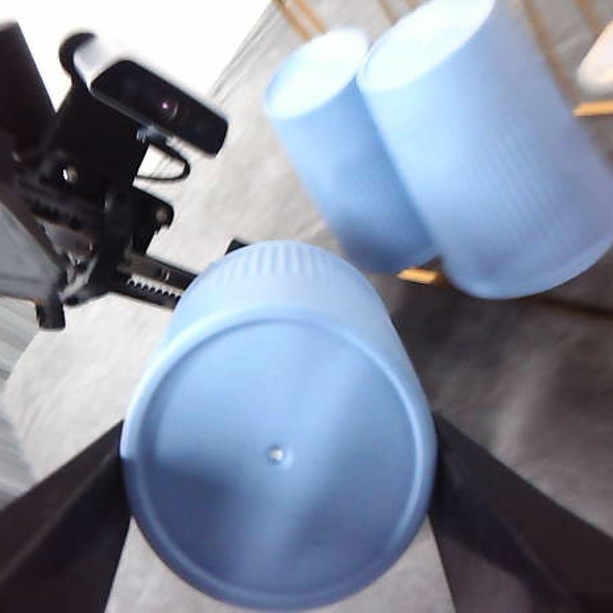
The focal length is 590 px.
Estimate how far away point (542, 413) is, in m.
0.266
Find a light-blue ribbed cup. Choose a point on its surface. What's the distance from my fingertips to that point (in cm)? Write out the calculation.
Where the fingertips would meet: at (281, 437), depth: about 12.3 cm
Light-blue ribbed cup: at (280, 451), depth: about 10.4 cm
Ahead = object depth - fingertip depth = 10.4 - 12.3 = -1.9 cm
Right of the fingertips: about 0.0 cm
Down from the fingertips: about -0.2 cm
Distance = sqrt(ahead^2 + right^2 + down^2) = sqrt((-1.9)^2 + 0.0^2 + (-0.2)^2) = 1.9 cm
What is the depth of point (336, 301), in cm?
10.9
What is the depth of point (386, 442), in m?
0.102
